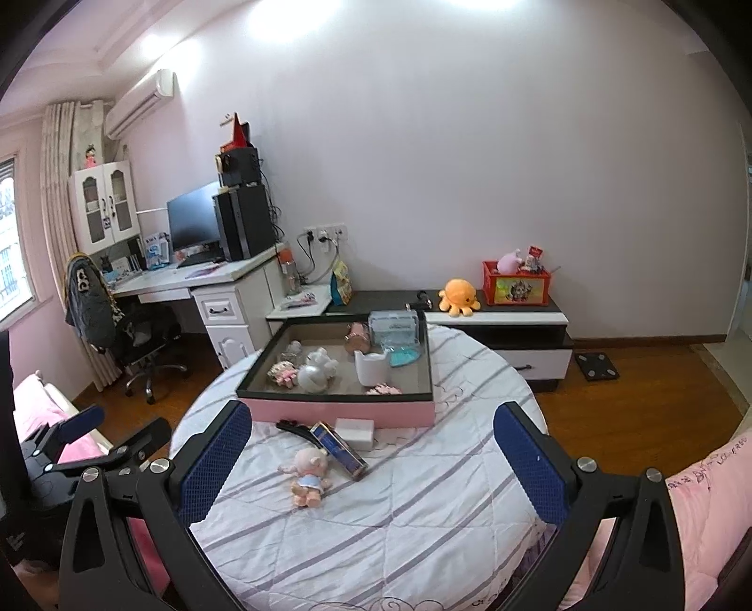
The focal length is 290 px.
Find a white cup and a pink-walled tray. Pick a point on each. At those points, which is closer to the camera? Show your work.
White cup: pixel (372, 368), depth ≈ 42.9 cm
Pink-walled tray: pixel (339, 414), depth ≈ 37.0 cm
Compare the depths: 37.0 < 42.9
Closer to the camera: pink-walled tray
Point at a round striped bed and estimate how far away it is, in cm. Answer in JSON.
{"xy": [400, 517], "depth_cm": 25.0}
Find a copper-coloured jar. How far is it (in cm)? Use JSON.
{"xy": [356, 335], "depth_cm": 51.8}
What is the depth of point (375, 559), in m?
0.208
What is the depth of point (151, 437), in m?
0.128
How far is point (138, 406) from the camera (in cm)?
144.7
